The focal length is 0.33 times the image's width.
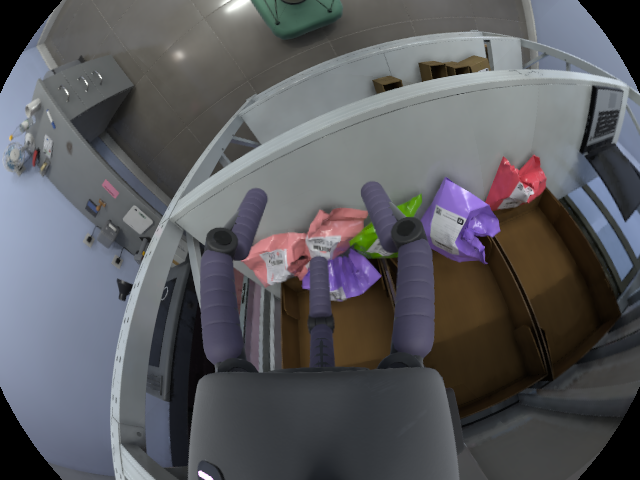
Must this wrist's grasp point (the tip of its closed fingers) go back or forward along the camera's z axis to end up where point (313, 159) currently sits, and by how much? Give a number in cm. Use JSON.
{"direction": "forward", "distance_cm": 20.3}

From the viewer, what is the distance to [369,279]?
0.492 metres

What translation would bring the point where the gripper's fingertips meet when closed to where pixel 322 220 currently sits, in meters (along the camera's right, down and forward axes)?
(0.007, -0.030, 0.277)

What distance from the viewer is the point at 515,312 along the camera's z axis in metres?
0.335

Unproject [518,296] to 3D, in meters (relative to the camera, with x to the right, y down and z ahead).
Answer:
(0.450, 0.128, 0.318)

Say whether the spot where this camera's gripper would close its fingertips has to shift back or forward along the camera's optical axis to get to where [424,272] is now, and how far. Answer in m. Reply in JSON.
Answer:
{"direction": "back", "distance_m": 0.064}

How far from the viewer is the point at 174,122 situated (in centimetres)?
120.2

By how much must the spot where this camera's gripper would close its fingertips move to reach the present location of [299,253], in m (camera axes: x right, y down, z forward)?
(-0.044, 0.038, 0.347)

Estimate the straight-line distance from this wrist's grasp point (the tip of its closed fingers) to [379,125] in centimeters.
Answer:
25.5

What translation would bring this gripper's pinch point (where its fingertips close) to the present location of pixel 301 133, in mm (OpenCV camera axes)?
(-27, -164, 181)

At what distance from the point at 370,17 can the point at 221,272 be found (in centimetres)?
164.5

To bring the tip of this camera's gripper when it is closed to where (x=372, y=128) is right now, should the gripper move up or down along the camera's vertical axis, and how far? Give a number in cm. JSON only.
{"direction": "up", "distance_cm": 16.8}

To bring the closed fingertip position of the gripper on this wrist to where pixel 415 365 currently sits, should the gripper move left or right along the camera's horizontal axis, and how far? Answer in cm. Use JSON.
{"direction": "right", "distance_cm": 2.8}

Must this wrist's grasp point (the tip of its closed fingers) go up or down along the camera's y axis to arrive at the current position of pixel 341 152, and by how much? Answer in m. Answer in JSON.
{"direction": "up", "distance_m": 0.136}

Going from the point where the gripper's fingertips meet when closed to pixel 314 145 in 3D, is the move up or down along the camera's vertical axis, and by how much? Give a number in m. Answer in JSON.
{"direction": "up", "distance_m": 0.142}

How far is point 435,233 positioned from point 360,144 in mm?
259

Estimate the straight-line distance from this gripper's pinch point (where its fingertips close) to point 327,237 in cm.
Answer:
30.4

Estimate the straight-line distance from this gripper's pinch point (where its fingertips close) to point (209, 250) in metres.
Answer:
0.069

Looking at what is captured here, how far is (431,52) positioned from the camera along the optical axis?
2.102 feet

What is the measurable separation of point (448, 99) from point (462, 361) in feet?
1.800
